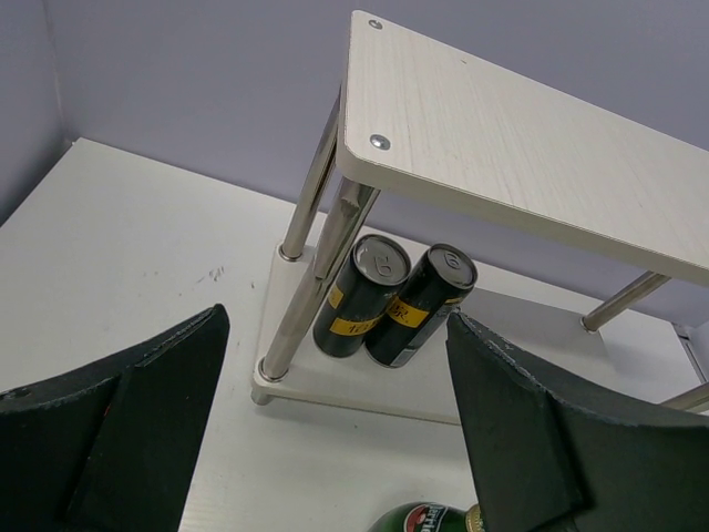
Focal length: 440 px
Give the horizontal offset in the image from the fingertips to the bottle at pixel (414, 515). I need it in m. Format: JSON Positive means left. Answer: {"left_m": -0.058}
How far does the bottle at pixel (414, 515) lie from the point of view of this shot? I need it in m. Format: JSON Answer: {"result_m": 0.359}
